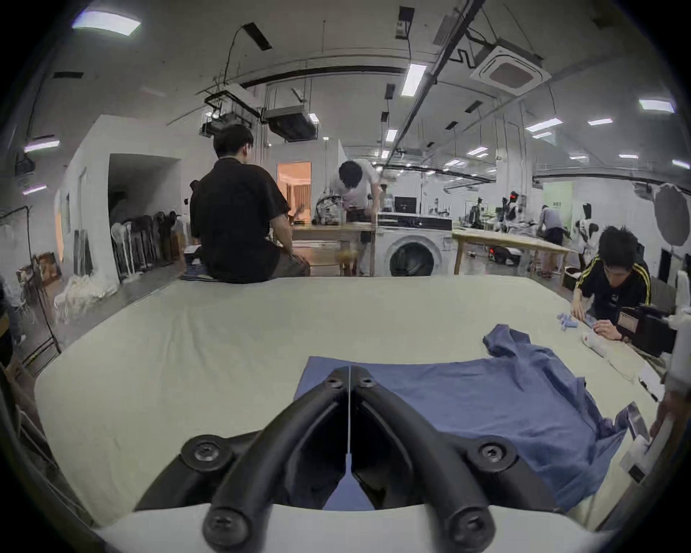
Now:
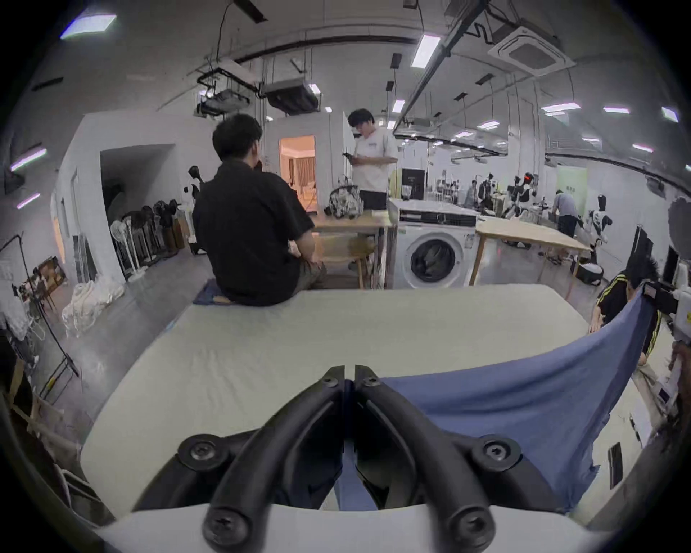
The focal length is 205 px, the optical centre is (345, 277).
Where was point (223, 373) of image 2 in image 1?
[190, 322]
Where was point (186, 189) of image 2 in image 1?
[185, 201]
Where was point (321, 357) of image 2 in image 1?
[283, 316]
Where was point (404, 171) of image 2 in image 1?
[396, 198]
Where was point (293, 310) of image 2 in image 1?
[269, 290]
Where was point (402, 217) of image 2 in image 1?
[379, 222]
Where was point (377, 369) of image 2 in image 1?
[336, 325]
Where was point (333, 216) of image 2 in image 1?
[319, 224]
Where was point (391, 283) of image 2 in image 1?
hidden
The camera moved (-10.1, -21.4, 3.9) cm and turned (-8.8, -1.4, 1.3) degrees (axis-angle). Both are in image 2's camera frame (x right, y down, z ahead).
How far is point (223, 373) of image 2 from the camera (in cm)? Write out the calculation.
Same point in image 1: (190, 322)
Lens distortion: too large to triangulate
Estimated depth ≈ 49.4 cm
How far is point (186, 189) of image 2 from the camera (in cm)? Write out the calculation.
Same point in image 1: (185, 201)
Lens distortion: too large to triangulate
Estimated depth ≈ 251.2 cm
